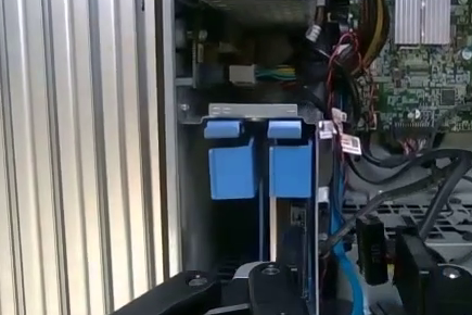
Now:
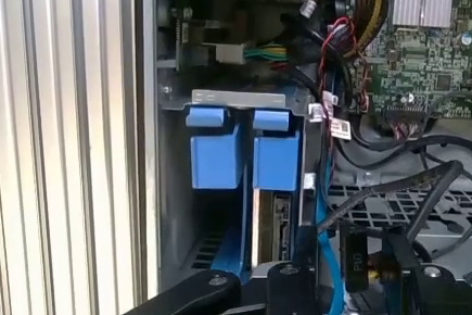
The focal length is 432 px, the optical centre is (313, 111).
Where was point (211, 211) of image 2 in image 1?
[227, 234]
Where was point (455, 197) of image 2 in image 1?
[468, 210]
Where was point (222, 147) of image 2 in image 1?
[239, 157]
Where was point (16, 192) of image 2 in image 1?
[36, 226]
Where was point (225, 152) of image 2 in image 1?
[241, 162]
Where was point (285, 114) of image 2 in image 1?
[298, 123]
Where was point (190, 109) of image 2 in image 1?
[207, 122]
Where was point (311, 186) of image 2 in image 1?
[325, 199]
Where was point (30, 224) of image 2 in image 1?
[49, 258]
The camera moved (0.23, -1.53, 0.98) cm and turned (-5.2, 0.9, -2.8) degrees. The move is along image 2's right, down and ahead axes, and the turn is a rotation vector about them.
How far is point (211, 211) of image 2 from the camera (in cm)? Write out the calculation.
Same point in image 1: (227, 234)
Lens distortion: small
Without the rotation = (227, 234) rotated by (5.2, -0.9, 2.8) degrees = (217, 189)
Shift in y = 189 − 211 = -22 px
Pixels from centre = 189 − 111 = 78 px
Depth = (focal length × move down − pixels from centre × move ahead) / shift = (432 × (-1.53) − 78 × 0.98) / (-22) = (-660.96 − 76.44) / (-22) = -737.4 / (-22) = 33.5 cm
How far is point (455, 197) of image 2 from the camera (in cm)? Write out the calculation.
Same point in image 1: (468, 210)
Lens distortion: small
Without the rotation = (468, 210) rotated by (5.2, -0.9, 2.8) degrees = (454, 176)
Shift in y = 176 − 197 = -21 px
Pixels from centre = 176 − 111 = 65 px
Depth = (focal length × move down − pixels from centre × move ahead) / shift = (432 × (-1.53) − 65 × 0.98) / (-21) = (-660.96 − 63.7) / (-21) = -724.66 / (-21) = 34.5 cm
